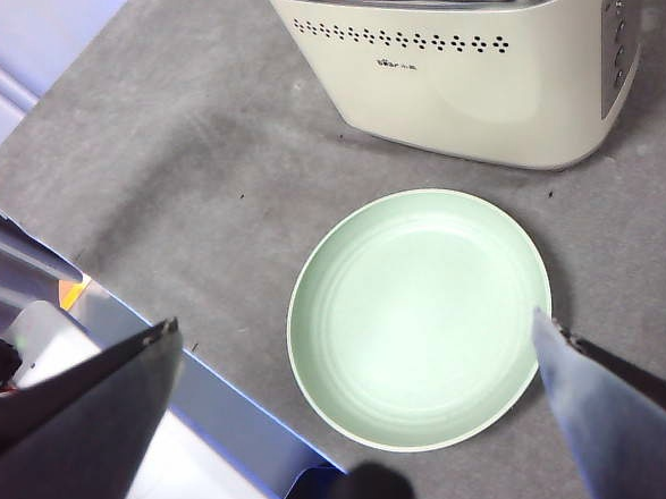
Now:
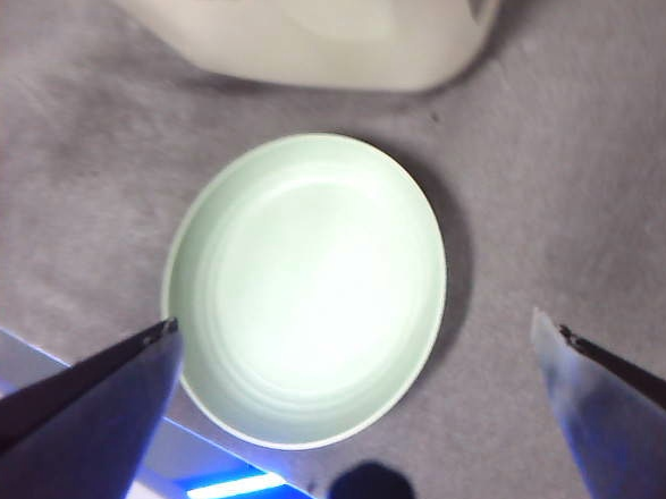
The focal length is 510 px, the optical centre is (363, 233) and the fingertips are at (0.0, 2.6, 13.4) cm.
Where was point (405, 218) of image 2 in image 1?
[515, 272]
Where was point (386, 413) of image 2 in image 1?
[472, 440]
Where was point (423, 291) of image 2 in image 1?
[524, 338]
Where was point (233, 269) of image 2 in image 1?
[350, 291]
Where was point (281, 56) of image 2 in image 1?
[432, 123]
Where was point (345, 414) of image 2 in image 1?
[435, 432]
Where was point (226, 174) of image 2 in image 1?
[357, 212]
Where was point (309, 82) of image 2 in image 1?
[444, 149]
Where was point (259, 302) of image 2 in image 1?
[369, 322]
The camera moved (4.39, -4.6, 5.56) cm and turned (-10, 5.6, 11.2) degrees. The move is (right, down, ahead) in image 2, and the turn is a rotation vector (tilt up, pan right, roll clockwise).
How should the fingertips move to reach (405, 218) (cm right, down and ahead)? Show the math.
Match in image 1: (515, 272)
Lens distortion: small
Corrected for the turn = (515, 272) rotated by (10, -5.6, -11.2) degrees = (459, 158)
Parallax in y = 158 - 218 = -60 px
Pixels from centre = 158 - 233 = -75 px
Depth = (focal length · move down - pixels from centre · move ahead) / parallax = (510 · (-4.6) - (-75) · 5.56) / (-60) = (-2346 - (-417)) / (-60) = -1929 / (-60) = 32.1 cm
Right of the camera = (x - centre x) · depth / focal length = (405 - 363) · 32.1 / 510 = 2.6 cm
Down from the camera = (y - centre y) · depth / focal length = (218 - 233) · 32.1 / 510 = -0.9 cm
From the fingertips = (right, down, depth) - fingertips = (2.6, -0.9, 32.1) - (0.0, 2.6, 13.4) = (2.6, -3.5, 18.7) cm
Between the fingers? no
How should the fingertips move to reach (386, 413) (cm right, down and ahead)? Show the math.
Match in image 1: (472, 440)
Lens distortion: small
Corrected for the turn = (472, 440) rotated by (10, -5.6, -11.2) degrees = (444, 322)
Parallax in y = 322 - 413 = -91 px
Pixels from centre = 322 - 233 = 89 px
Depth = (focal length · move down - pixels from centre · move ahead) / parallax = (510 · (-4.6) - 89 · 5.56) / (-91) = (-2346 - 494.84) / (-91) = -2840.84 / (-91) = 31.2 cm
Right of the camera = (x - centre x) · depth / focal length = (386 - 363) · 31.2 / 510 = 1.4 cm
Down from the camera = (y - centre y) · depth / focal length = (413 - 233) · 31.2 / 510 = 11.0 cm
From the fingertips = (right, down, depth) - fingertips = (1.4, 11.0, 31.2) - (0.0, 2.6, 13.4) = (1.4, 8.4, 17.8) cm
Between the fingers? no
